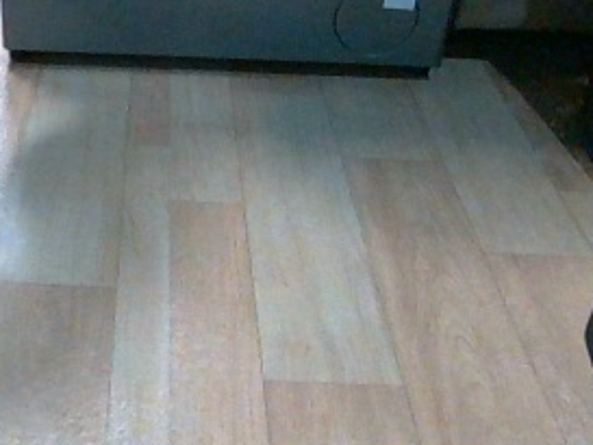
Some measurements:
What's the depth to the surface at (420, 168)?
109.8 cm.

What's the depth to the surface at (213, 270)?
90.1 cm.

What's the depth to the surface at (583, 144)?
120.2 cm.

What's the depth to the surface at (272, 359)?
82.0 cm.

What's the depth to the surface at (209, 159)?
104.4 cm.

What's the depth to the surface at (57, 259)?
87.1 cm.

Estimate the camera's range to the surface at (3, 209).
91.4 cm.

